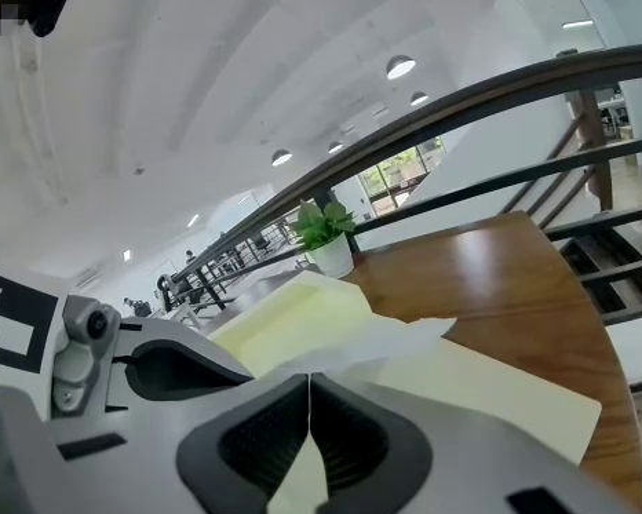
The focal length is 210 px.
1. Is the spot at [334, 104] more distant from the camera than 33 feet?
No
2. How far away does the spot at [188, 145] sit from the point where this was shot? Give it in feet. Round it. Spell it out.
Twelve feet
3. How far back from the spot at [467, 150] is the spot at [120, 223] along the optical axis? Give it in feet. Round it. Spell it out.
Six feet
